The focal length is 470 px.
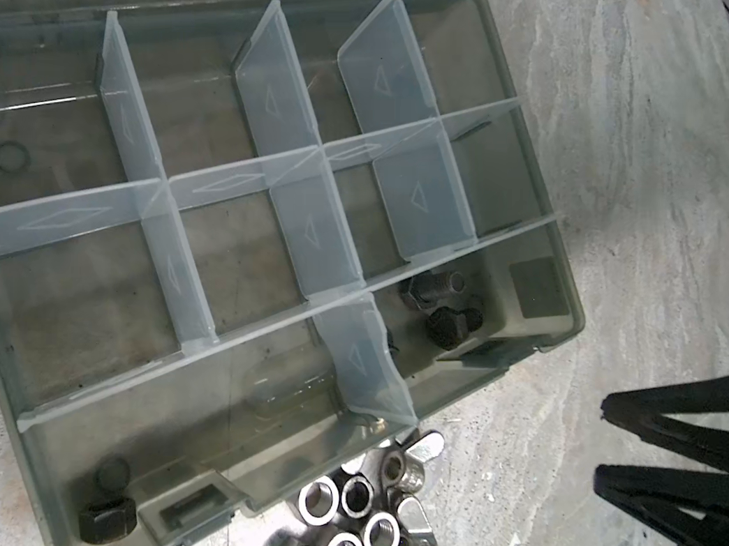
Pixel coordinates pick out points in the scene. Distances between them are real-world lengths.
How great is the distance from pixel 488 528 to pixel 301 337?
0.170m

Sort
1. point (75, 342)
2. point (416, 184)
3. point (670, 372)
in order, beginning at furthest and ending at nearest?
point (670, 372) > point (416, 184) > point (75, 342)

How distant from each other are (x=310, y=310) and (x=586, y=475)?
0.904 ft

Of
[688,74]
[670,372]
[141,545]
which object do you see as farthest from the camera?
[688,74]

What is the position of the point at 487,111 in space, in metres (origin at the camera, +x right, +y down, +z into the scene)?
(0.061, -0.081, 0.285)

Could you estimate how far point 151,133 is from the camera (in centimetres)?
16.6

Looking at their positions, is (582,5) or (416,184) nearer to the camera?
(416,184)

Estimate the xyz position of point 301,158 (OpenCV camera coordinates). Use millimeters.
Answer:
(-30, -48, 215)

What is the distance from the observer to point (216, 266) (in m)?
0.232

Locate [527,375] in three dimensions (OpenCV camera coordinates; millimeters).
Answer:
(105, 67, 353)

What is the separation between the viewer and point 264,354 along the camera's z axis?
0.787 ft

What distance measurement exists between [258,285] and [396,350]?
0.304 feet

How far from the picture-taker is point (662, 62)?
1.695 ft

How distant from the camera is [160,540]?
0.158 meters

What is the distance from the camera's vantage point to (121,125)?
0.637ft

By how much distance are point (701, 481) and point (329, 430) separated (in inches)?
5.55

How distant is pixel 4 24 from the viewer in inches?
5.97

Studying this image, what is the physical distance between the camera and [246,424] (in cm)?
22.8

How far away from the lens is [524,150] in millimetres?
310

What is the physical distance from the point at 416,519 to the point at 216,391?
0.424 ft

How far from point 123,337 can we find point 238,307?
0.196 ft

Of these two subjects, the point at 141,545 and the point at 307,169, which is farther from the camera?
the point at 307,169
